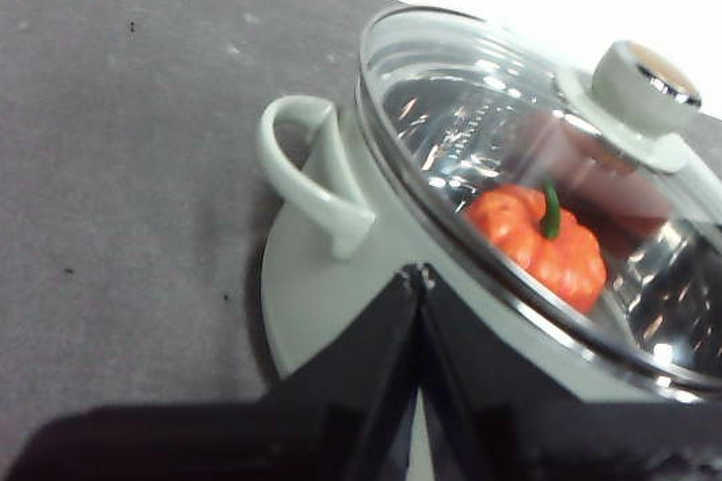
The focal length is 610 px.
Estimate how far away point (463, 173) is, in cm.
38.1
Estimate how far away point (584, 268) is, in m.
0.300
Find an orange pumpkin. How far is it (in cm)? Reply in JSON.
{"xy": [559, 250], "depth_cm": 29.7}
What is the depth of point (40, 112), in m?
0.359
